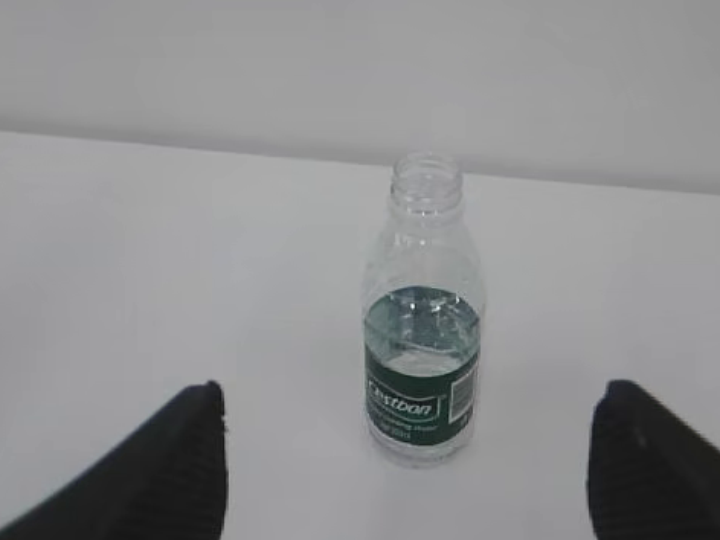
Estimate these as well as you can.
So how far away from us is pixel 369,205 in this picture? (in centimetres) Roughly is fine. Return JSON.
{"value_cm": 57}
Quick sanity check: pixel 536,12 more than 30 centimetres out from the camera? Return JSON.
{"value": true}
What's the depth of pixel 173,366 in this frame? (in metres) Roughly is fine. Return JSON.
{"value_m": 0.46}
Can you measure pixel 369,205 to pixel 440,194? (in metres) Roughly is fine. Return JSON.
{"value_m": 0.28}
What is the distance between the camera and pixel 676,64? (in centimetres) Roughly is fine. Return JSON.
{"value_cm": 53}
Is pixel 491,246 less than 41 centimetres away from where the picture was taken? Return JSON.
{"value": false}
